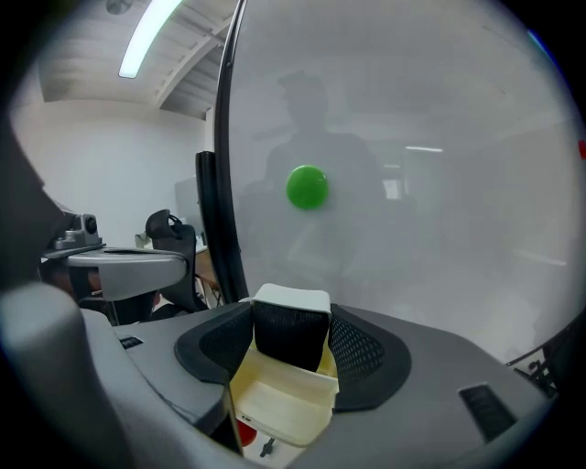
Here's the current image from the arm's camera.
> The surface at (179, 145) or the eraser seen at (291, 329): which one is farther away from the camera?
The surface at (179, 145).
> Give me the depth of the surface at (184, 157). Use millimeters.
1909 millimeters.
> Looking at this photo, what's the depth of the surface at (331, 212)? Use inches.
3.8 inches.
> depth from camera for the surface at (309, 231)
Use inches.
4.2 inches.
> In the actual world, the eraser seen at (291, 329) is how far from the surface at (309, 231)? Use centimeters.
6.9 centimeters.
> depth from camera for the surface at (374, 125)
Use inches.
2.8 inches.
